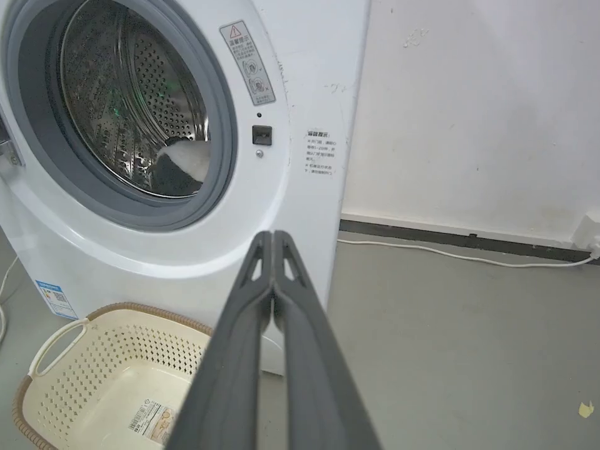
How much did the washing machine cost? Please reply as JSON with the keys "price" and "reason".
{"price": null, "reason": "The photo doesn't show what the machine cost."}
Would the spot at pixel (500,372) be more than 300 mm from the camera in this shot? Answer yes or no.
yes
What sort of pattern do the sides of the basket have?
Its sides are covered in rows of small holes.
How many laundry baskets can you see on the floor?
Just one
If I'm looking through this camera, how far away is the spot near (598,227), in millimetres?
845 mm
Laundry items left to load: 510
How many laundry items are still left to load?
510 items
